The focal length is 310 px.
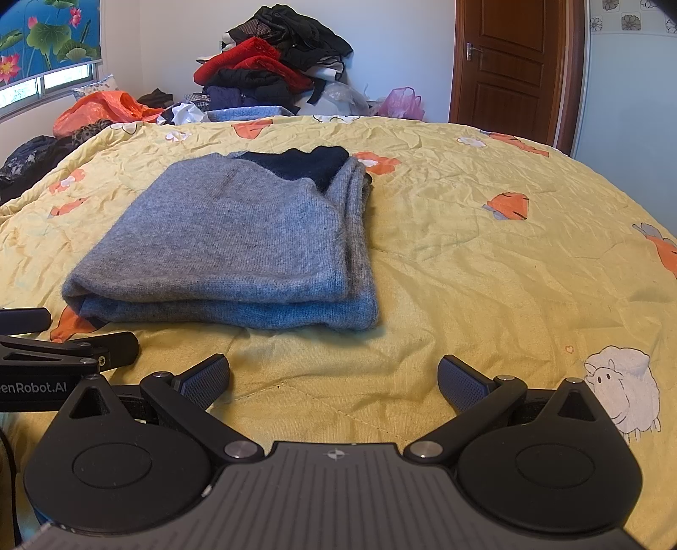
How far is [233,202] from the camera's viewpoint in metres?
0.217

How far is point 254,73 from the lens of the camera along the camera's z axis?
136.4 centimetres

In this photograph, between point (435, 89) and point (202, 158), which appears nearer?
point (202, 158)

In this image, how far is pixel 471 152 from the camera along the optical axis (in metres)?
0.466

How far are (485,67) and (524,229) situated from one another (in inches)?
88.59

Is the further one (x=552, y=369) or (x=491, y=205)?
(x=491, y=205)

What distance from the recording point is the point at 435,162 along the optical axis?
1.330ft

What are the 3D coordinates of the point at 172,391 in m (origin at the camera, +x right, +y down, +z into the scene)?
(-0.044, 0.030, 0.075)

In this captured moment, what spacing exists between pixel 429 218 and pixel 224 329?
19.4 centimetres

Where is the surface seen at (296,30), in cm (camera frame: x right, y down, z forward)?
(-22.7, -153.1, 143.9)

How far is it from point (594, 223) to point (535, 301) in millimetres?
223

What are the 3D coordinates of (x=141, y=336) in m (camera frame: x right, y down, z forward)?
(-0.113, 0.031, 0.159)

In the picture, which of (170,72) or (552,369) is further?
(170,72)

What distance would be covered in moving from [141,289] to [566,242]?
0.342 m

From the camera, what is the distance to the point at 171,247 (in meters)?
0.187

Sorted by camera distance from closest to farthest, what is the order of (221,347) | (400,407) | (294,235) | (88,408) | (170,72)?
(88,408), (400,407), (221,347), (294,235), (170,72)

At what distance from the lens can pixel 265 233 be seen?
0.647 feet

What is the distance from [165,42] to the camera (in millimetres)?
1810

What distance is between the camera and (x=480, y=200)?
301mm

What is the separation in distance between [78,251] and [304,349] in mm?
266

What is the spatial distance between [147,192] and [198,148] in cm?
31.2

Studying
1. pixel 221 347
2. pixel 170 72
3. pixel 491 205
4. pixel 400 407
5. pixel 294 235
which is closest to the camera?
pixel 400 407

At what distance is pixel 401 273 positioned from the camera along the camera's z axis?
20.2cm
